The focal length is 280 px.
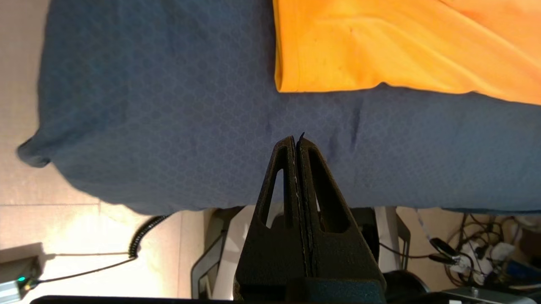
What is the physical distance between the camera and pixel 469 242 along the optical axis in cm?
111.1

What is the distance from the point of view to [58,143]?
174mm

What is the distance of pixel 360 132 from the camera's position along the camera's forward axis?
217 millimetres

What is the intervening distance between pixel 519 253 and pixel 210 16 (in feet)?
5.297

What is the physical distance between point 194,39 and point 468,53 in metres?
0.230

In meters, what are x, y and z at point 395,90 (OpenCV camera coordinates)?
(0.100, -0.052, 0.215)

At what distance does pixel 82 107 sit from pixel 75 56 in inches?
1.16

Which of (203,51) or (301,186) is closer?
(301,186)

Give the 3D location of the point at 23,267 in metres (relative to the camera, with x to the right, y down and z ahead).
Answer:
(-0.532, 0.244, 0.596)

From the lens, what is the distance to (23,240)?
25.05 inches

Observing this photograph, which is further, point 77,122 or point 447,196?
point 447,196

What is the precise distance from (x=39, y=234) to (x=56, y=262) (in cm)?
8.2

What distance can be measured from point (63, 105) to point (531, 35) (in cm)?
40.0

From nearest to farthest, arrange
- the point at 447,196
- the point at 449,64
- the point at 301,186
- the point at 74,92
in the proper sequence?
the point at 301,186 → the point at 74,92 → the point at 449,64 → the point at 447,196

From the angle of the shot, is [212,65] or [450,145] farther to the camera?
[450,145]

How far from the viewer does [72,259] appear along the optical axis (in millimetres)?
680

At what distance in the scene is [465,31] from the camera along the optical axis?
0.230m

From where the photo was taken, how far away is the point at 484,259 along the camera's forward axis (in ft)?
3.701

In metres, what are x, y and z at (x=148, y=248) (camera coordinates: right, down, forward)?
(-0.324, 0.248, 0.737)

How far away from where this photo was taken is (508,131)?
27.8 cm

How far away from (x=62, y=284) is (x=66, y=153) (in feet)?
2.332

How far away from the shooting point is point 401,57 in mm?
201

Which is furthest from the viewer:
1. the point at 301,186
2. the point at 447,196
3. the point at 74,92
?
the point at 447,196
